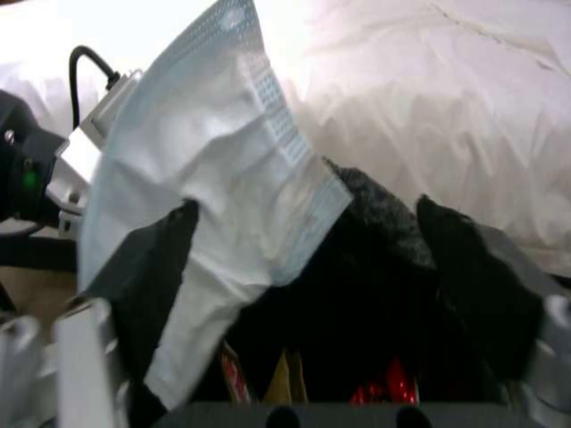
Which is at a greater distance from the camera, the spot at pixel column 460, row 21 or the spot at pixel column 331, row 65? the spot at pixel column 460, row 21
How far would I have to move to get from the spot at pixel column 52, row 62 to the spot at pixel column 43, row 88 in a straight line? 39 mm
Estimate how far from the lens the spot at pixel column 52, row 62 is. 457 mm
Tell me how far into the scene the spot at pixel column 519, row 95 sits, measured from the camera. 468 mm
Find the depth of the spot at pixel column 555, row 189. 447 mm
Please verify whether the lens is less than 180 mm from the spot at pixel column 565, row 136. no
